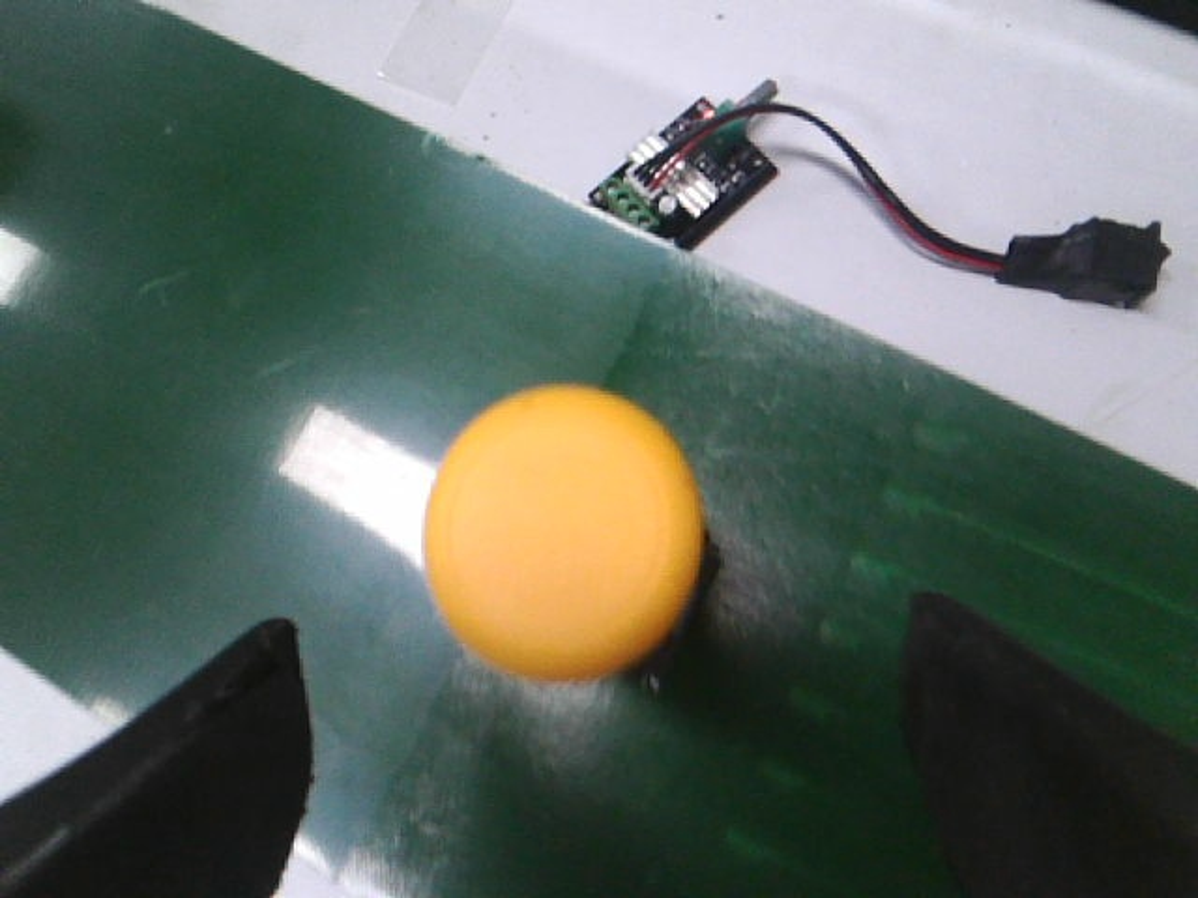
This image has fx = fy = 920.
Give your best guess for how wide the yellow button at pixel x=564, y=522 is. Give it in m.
0.037 m

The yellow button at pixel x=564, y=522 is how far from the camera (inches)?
4.7 in

